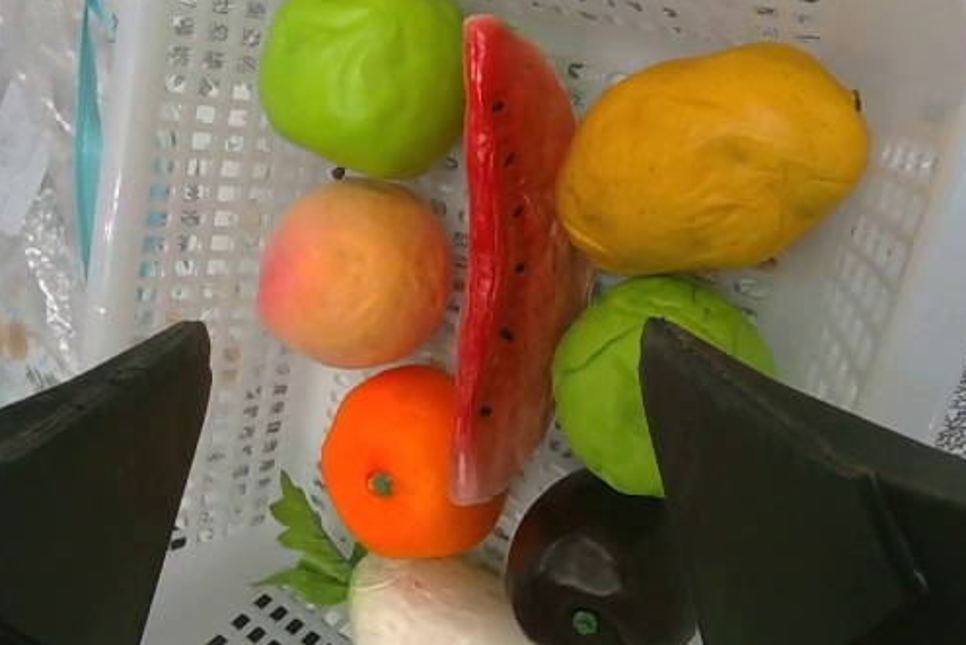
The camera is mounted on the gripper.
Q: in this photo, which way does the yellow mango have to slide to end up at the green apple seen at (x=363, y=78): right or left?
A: left
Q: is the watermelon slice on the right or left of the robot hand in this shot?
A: right
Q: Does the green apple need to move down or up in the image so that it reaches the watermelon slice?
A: down
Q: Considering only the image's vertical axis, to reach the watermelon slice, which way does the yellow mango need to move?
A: down
